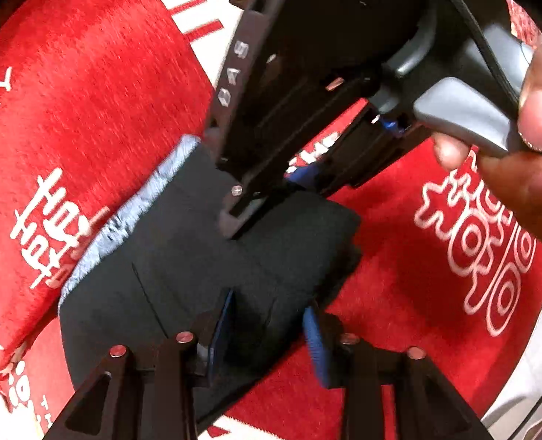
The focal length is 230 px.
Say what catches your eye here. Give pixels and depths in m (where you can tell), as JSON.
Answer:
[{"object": "red blanket", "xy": [395, 243], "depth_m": 0.175}, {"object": "pants", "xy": [178, 265], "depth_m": 0.147}, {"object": "thin cable", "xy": [530, 414]}]

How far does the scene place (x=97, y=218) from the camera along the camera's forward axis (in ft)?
0.71

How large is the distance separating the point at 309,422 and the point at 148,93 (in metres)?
0.34

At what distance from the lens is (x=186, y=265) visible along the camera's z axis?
14.4 centimetres

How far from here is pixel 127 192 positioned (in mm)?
226

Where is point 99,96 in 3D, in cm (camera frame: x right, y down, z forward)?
(-18.2, -13.7, 16.5)

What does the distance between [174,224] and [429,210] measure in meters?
0.23

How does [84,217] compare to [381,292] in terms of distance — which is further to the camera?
[84,217]

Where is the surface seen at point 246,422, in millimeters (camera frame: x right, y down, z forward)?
(-19, 160, 126)

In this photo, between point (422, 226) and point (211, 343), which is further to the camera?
point (422, 226)

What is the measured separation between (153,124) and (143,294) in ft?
0.58

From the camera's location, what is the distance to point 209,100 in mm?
229

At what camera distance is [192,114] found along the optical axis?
228 mm

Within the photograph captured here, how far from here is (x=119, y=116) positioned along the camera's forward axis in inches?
7.36

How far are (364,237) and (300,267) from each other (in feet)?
0.32

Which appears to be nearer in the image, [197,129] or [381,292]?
[381,292]

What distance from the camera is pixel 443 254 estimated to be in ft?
0.51

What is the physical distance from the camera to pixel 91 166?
19.2cm
